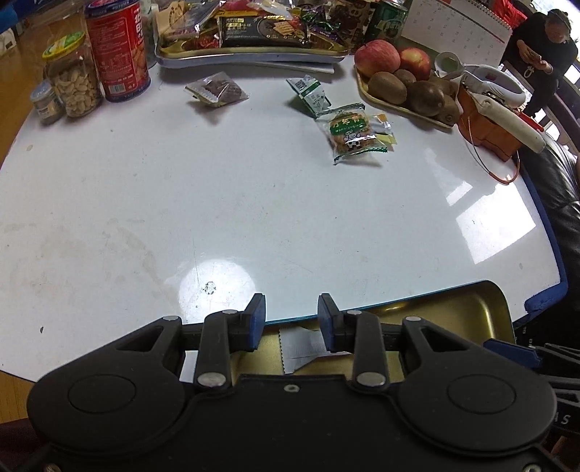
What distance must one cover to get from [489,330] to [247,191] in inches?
13.06

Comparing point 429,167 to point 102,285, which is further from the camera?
point 429,167

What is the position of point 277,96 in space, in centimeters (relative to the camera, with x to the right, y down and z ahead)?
(-2.1, -19.8, 34.7)

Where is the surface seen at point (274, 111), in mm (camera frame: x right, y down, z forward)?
(-23, -166, 332)

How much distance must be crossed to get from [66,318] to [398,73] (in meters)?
0.57

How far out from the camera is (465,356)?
0.198ft

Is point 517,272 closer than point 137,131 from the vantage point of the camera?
No

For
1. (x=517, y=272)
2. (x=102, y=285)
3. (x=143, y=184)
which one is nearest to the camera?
(x=102, y=285)

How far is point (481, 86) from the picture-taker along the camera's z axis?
35.8 cm

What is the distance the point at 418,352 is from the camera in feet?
0.22

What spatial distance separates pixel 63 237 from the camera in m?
0.21

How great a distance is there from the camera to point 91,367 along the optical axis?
5.2 centimetres

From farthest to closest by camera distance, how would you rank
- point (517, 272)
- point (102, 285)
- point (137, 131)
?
point (517, 272), point (137, 131), point (102, 285)

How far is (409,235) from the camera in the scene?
291mm

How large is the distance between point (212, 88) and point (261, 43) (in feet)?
0.36

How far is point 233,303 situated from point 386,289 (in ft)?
0.49

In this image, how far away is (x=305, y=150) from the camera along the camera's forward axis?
312 millimetres

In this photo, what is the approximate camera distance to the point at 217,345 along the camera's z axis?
77 mm

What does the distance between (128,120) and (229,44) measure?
17.4 centimetres

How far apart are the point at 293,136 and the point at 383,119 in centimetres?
13.8

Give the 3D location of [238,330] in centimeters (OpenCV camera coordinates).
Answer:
(-2.1, 3.7, 10.0)

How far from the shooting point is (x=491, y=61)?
389 millimetres

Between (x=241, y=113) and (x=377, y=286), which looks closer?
(x=377, y=286)
